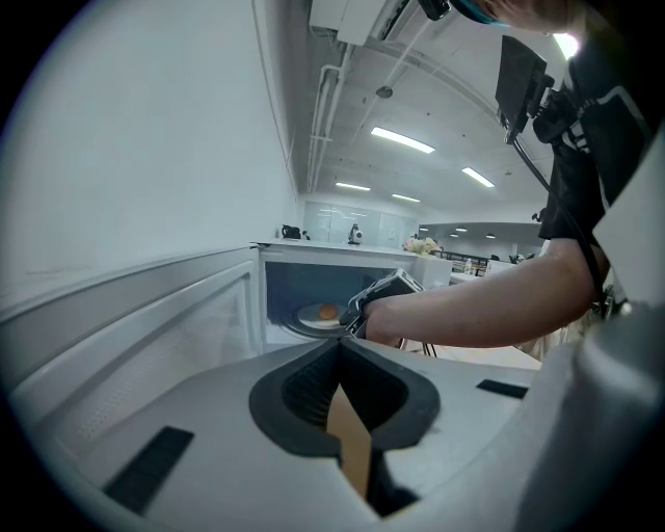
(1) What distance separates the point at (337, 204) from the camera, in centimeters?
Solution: approx. 522.1 cm
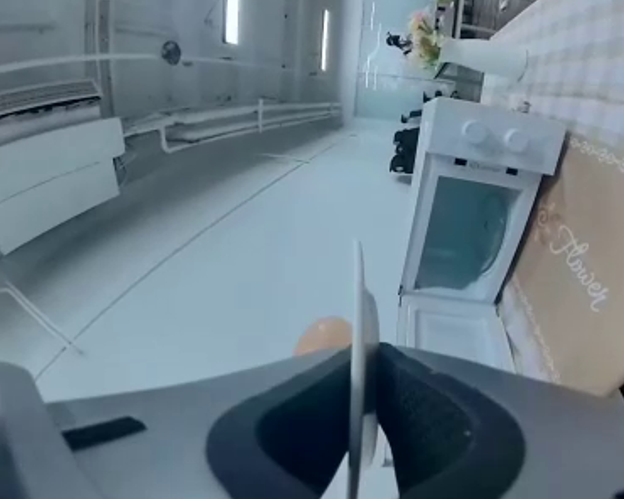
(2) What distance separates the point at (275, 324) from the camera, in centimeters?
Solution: approx. 91.8 cm
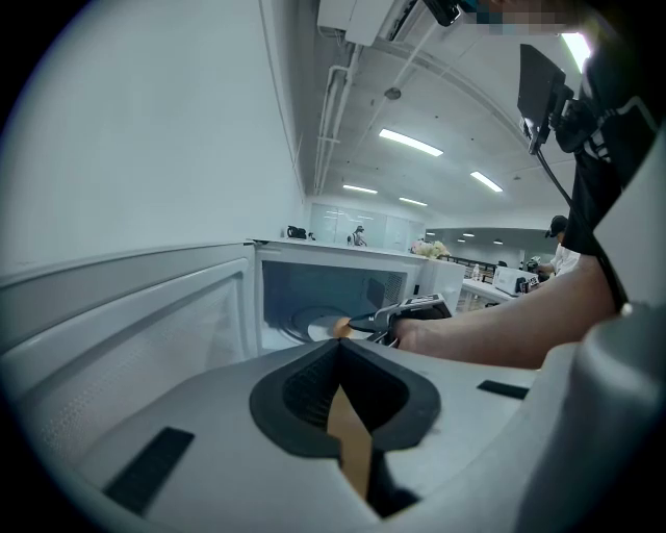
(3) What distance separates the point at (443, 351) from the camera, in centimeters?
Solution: approx. 12.1 cm
